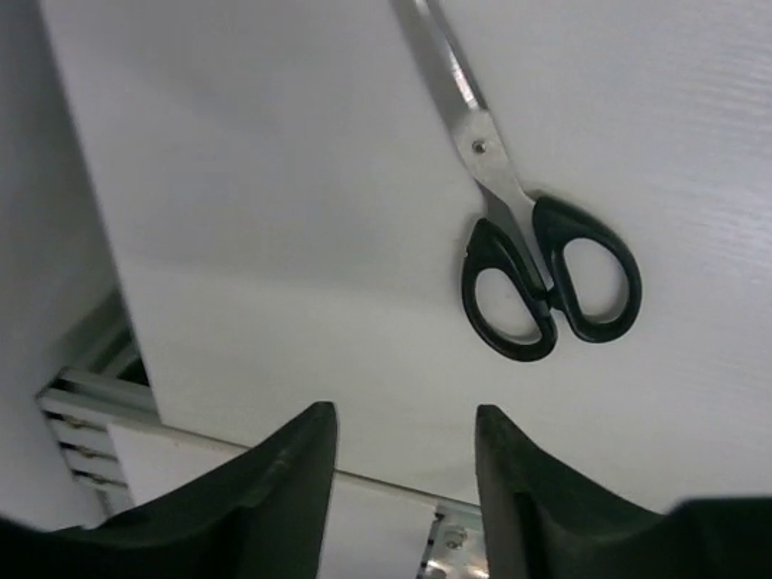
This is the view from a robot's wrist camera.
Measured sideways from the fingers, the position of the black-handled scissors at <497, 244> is 3.1 centimetres right.
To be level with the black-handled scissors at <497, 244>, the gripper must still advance 7.0 centimetres.
